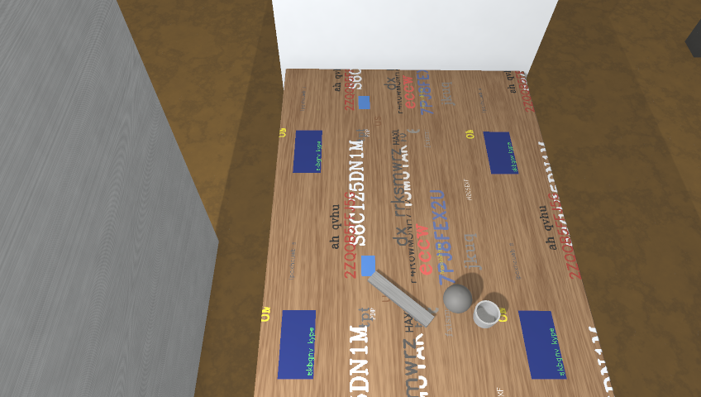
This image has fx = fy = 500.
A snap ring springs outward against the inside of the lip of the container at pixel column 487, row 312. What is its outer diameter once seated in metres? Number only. 0.032
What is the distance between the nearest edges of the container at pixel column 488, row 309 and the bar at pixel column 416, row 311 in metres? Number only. 0.058
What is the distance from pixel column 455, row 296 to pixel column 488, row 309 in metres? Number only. 0.067
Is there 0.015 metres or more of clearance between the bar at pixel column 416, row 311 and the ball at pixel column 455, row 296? yes
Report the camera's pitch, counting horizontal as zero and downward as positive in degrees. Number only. 57
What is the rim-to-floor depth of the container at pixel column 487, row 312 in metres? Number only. 0.018
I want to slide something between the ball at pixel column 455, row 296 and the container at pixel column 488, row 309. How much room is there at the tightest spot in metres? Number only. 0.007
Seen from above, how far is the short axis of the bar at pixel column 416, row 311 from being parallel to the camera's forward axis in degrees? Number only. 41
